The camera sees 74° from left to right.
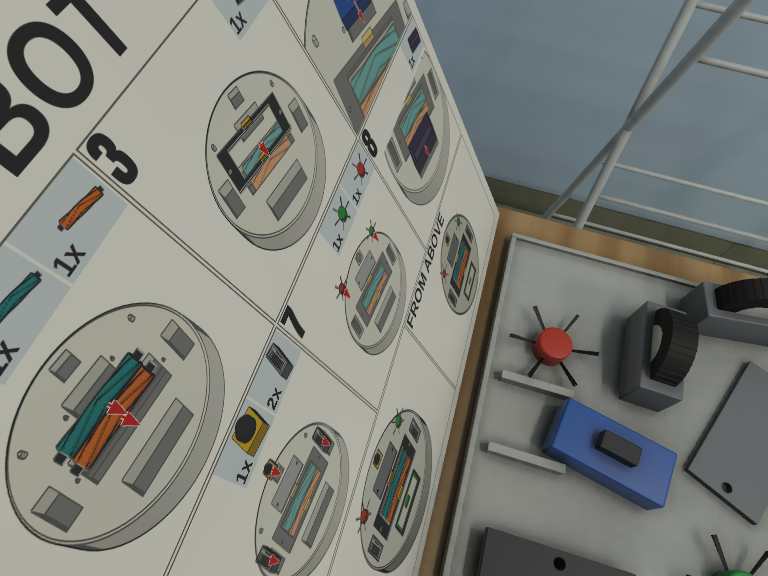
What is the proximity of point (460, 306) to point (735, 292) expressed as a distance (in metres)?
0.188

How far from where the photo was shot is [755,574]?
0.991ft

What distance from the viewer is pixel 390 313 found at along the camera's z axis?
0.866ft

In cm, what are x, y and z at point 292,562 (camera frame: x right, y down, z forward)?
(-3.6, 10.7, 19.8)

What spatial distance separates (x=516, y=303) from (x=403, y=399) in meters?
0.145

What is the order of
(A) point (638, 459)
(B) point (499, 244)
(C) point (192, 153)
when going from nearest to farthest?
(C) point (192, 153), (A) point (638, 459), (B) point (499, 244)

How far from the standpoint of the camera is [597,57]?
40.10 inches

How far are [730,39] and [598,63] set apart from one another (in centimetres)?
22.2

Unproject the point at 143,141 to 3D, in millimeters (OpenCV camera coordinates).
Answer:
(-68, -41, 143)

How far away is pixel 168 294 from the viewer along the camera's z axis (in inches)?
5.91

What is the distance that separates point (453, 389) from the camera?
336 mm

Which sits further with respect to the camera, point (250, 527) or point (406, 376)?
point (406, 376)

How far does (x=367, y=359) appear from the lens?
9.64 inches

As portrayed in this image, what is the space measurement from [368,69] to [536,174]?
117.4 centimetres

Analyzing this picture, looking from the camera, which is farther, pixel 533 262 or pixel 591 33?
pixel 591 33

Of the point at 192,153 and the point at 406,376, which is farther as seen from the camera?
the point at 406,376

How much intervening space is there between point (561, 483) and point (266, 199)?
258mm

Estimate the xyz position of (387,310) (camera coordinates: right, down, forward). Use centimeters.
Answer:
(0.2, 1.2, 26.1)

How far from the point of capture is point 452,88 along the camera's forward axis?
1.178 m

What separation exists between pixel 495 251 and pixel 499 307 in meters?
0.057

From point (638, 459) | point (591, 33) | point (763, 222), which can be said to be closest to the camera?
point (638, 459)

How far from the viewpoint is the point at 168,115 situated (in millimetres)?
150

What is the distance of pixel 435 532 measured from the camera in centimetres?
30.8
